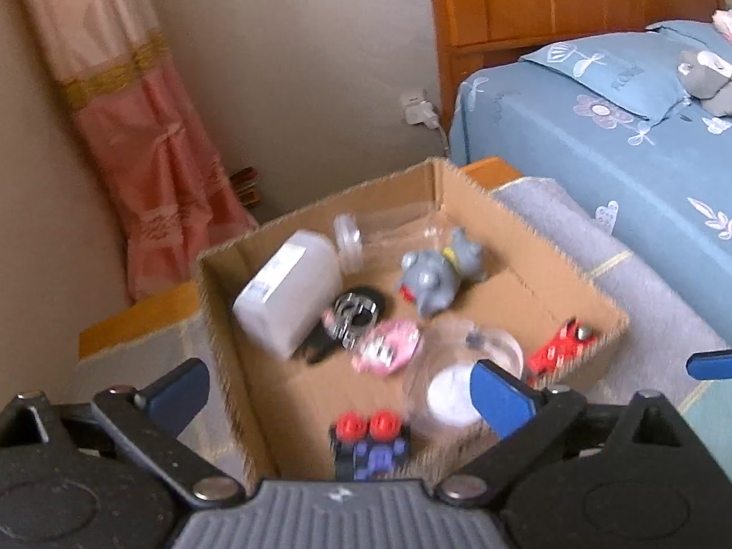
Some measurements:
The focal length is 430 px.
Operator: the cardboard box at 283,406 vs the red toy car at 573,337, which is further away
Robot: cardboard box
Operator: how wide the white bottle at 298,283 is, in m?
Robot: 0.06
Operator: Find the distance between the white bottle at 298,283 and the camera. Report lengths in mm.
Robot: 315
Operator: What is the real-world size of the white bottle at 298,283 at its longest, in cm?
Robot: 10
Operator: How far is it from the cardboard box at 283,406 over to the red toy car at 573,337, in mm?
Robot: 210
